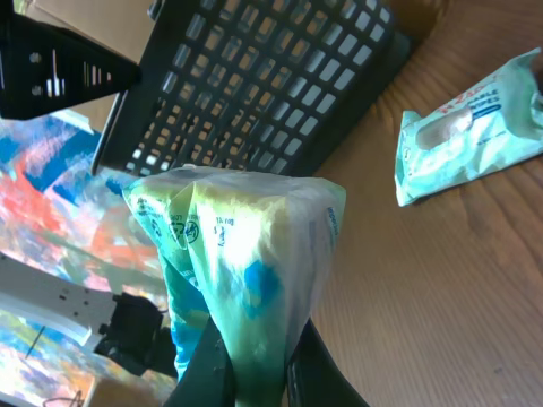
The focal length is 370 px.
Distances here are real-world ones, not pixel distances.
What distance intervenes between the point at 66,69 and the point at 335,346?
30.8 cm

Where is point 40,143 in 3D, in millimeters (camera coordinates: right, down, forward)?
(-624, -164, 942)

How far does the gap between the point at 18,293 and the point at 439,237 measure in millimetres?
470

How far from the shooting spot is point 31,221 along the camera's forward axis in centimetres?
106.3

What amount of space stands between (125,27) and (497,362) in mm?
859

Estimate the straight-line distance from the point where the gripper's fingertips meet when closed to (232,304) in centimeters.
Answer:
2.9

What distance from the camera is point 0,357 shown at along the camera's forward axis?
4.618ft

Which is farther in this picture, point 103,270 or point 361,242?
point 103,270

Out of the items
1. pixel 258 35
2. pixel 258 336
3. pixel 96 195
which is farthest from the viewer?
pixel 96 195

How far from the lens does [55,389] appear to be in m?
1.52

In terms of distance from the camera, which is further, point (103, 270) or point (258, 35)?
point (103, 270)

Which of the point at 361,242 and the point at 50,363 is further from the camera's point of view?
the point at 50,363

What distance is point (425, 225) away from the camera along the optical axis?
300mm

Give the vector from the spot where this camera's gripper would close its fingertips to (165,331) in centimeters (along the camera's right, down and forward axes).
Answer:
(-14.7, 15.3, 43.0)

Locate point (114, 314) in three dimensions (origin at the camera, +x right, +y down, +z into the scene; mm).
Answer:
(-214, 152, 486)

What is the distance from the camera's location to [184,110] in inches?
17.74

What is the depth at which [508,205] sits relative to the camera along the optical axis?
245 millimetres

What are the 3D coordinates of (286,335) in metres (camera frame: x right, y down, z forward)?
(0.003, 0.025, 0.069)

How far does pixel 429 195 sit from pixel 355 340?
0.438 feet

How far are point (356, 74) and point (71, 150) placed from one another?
2.709 feet

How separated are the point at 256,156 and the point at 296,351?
451mm

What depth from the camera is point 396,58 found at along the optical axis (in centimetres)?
44.4

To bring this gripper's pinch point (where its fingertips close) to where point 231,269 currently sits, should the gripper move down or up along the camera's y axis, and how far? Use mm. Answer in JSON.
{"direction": "up", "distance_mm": 22}

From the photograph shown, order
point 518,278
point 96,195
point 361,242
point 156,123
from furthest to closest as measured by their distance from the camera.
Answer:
point 96,195
point 156,123
point 361,242
point 518,278

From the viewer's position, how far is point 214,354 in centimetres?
7.0

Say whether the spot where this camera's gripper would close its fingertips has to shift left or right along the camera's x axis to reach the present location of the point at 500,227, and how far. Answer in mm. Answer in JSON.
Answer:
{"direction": "right", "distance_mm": 153}

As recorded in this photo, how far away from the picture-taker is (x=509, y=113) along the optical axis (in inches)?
9.35
